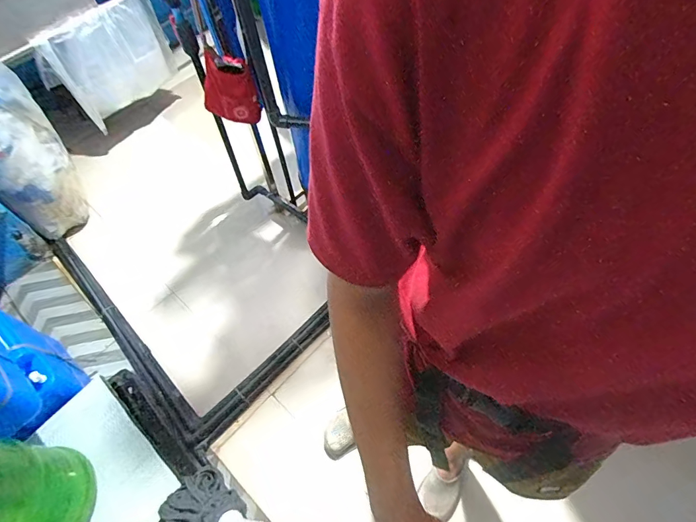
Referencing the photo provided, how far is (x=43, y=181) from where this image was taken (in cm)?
167.1

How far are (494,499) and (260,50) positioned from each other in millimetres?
1532

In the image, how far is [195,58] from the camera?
4.424 feet

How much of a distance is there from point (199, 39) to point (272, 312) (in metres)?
1.017

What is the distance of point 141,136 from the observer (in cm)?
254.3

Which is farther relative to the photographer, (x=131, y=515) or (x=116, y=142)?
(x=116, y=142)

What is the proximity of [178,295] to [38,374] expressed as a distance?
557mm

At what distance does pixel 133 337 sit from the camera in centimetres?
149.3

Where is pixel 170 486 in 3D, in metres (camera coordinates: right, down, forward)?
(-0.488, 0.620, 1.097)

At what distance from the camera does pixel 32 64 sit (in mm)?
1812

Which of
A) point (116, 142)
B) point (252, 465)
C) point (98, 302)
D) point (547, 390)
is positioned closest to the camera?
point (547, 390)

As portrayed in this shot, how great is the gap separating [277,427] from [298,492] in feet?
0.679

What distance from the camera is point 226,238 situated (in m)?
1.747

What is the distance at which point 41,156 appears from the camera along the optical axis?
1646mm

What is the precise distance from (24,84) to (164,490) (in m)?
1.855

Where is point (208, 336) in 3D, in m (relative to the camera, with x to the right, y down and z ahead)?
(-0.549, 0.297, 1.568)

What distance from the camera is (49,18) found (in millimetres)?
2060

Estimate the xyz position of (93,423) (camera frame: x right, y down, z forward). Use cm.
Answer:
(-72.9, 46.6, 114.2)

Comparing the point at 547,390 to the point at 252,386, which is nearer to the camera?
the point at 547,390

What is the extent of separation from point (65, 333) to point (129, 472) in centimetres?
77.5

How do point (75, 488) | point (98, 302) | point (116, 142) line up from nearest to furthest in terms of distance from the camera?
point (75, 488) < point (98, 302) < point (116, 142)

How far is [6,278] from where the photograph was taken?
5.566 ft

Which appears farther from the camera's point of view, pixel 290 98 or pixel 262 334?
pixel 262 334
